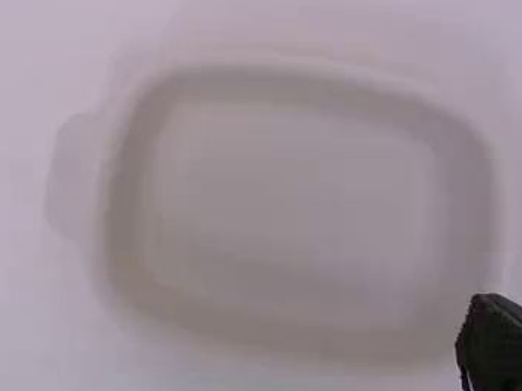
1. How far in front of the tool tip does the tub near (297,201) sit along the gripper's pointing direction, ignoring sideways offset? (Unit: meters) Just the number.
0.19
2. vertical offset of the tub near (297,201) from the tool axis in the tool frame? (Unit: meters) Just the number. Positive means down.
0.10
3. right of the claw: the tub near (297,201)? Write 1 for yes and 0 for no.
1
